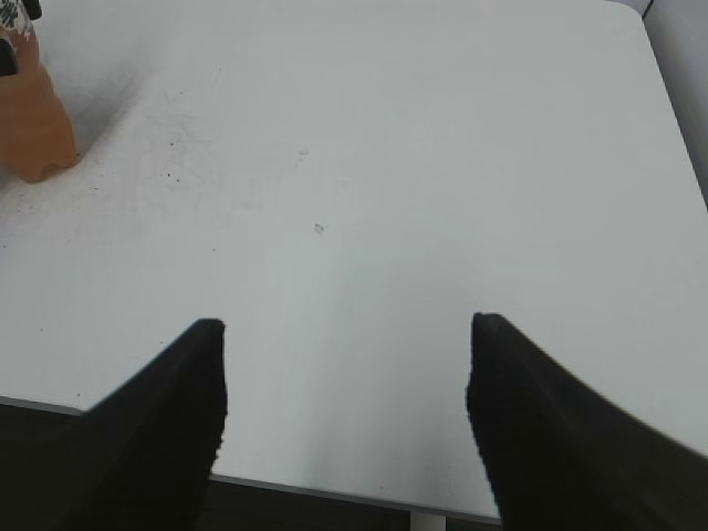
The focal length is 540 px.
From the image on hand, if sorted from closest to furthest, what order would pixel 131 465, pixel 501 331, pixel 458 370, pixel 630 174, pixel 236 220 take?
pixel 131 465 < pixel 501 331 < pixel 458 370 < pixel 236 220 < pixel 630 174

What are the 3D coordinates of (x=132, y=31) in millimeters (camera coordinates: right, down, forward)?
(-224, -213, 546)

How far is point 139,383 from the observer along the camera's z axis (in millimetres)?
90

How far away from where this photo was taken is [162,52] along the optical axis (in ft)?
1.735

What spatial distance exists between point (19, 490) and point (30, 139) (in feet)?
1.267

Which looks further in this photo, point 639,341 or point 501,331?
point 639,341

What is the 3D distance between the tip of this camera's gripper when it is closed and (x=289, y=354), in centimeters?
24.0

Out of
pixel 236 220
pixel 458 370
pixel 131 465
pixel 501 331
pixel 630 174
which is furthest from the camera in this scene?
pixel 630 174

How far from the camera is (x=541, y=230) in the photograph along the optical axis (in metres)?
0.428

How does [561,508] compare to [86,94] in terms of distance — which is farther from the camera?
[86,94]

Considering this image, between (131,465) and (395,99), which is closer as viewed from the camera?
(131,465)

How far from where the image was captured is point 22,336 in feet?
1.142

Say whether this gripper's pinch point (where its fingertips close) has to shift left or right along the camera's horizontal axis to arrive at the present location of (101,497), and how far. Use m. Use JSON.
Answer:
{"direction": "left", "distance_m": 0.028}

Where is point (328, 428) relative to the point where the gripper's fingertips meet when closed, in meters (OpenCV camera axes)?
(-0.016, 0.085, 0.205)

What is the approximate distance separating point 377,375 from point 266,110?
10.55 inches

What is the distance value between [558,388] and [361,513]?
10.95 inches

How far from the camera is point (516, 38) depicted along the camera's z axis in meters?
0.582

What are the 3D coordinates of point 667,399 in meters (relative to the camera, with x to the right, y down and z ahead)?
(0.199, 0.099, 0.351)

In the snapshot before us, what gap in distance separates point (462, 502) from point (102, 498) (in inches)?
11.18

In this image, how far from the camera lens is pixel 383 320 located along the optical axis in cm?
37.2

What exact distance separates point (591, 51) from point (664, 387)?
14.63 inches

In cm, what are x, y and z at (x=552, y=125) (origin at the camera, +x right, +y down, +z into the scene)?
(18.0, -11.0, 50.2)

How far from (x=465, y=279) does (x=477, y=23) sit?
334 millimetres

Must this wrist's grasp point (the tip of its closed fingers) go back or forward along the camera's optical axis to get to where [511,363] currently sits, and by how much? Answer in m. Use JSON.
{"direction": "back", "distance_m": 0.026}

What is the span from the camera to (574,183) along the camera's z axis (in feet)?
1.512

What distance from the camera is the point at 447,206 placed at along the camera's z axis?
43.7 cm

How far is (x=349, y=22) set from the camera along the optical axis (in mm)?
579
